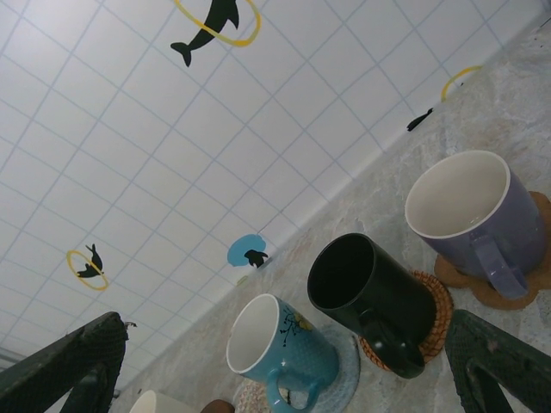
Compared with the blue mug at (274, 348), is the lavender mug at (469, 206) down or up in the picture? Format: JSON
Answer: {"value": "up"}
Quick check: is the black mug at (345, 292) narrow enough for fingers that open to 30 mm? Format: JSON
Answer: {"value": false}
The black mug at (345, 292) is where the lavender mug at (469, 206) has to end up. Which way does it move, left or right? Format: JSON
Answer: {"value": "left"}
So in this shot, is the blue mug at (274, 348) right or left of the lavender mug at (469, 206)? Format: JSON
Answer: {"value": "left"}
